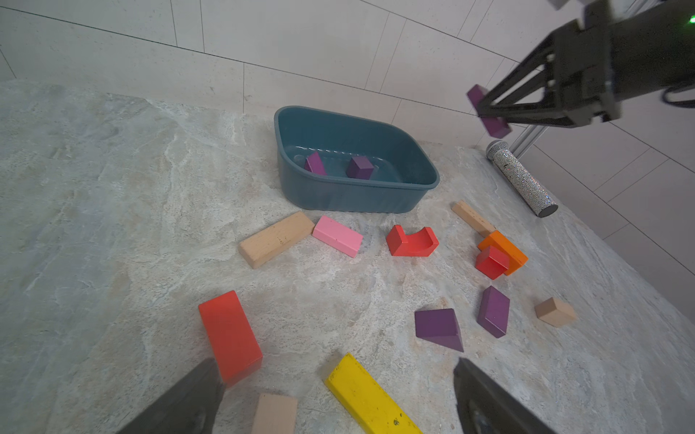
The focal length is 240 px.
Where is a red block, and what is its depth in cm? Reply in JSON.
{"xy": [230, 333], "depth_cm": 19.6}
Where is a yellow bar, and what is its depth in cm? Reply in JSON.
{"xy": [377, 413], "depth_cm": 19.9}
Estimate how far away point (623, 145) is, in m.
0.59
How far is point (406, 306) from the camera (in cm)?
29.1
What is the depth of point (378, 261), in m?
0.32
